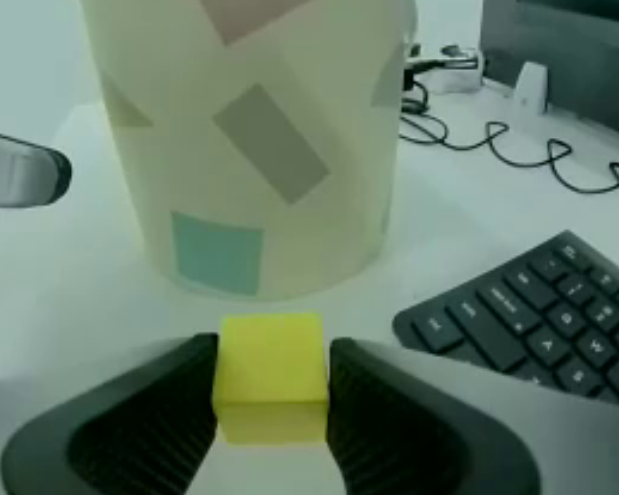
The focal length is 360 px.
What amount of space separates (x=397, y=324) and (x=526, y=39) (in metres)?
0.406

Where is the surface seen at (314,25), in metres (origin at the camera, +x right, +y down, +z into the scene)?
(0.003, -0.077, 0.110)

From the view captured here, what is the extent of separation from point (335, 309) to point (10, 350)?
17.7cm

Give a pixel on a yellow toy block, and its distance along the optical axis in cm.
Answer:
[271,369], 10.5 cm

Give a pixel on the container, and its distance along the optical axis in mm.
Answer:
(237, 80), 117 mm

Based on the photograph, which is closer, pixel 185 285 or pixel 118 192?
pixel 185 285

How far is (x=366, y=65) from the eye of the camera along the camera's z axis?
13.3cm

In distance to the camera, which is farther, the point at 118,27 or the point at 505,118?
the point at 505,118

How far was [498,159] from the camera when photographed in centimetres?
30.4

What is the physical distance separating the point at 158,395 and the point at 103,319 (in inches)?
5.10

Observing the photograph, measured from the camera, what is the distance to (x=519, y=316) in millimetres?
159

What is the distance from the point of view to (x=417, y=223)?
0.242 meters

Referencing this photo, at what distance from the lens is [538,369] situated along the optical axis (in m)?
0.140

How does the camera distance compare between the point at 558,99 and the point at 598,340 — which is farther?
the point at 558,99

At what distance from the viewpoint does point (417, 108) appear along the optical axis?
0.387m

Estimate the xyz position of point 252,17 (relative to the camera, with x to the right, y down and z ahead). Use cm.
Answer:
(-1.9, -7.6, 10.3)

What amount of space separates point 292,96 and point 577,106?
0.394m

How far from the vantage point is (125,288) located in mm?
200

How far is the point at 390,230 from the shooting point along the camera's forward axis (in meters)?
0.239
